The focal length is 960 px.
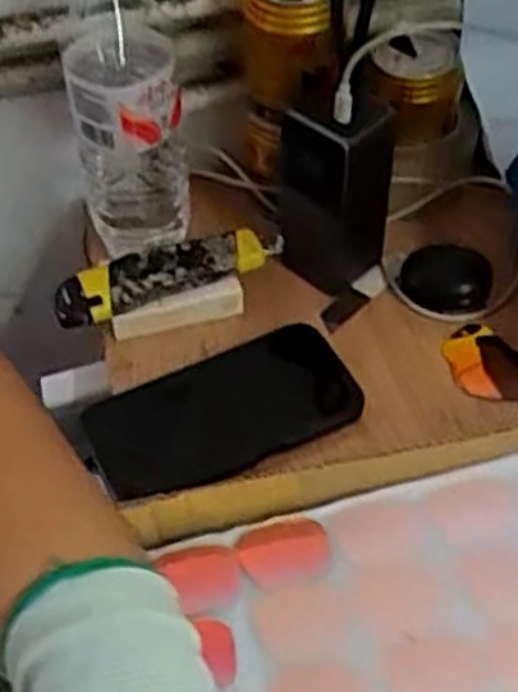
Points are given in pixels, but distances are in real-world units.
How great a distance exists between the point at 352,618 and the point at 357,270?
0.263m

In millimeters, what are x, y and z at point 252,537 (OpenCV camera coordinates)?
(-4, 108, 533)

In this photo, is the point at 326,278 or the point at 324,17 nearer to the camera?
the point at 324,17

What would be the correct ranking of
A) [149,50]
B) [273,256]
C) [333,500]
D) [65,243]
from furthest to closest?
[65,243] > [273,256] > [149,50] > [333,500]

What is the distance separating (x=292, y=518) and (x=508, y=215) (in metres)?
0.312

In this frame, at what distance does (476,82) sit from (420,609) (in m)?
0.394

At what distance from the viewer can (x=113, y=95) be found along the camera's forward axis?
22.27 inches

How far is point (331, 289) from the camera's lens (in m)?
0.672

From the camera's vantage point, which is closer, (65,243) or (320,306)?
(320,306)

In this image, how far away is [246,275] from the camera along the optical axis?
66.2cm

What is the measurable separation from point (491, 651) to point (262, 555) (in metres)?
0.128

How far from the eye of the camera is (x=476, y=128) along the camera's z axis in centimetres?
71.7

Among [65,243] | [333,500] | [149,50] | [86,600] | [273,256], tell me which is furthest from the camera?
[65,243]

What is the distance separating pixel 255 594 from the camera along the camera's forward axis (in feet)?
1.650

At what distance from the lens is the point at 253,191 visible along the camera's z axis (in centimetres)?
68.5

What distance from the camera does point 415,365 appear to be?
2.066ft

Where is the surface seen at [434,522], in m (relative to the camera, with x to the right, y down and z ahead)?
(0.096, 0.098, 0.531)

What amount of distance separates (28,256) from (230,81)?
0.234 m

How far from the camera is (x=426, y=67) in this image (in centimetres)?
66.9

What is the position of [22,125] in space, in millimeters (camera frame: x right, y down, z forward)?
(-173, -160, 697)

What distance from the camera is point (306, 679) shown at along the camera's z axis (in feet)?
1.554

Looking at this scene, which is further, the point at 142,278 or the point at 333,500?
the point at 142,278

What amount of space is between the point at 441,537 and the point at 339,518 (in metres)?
0.056
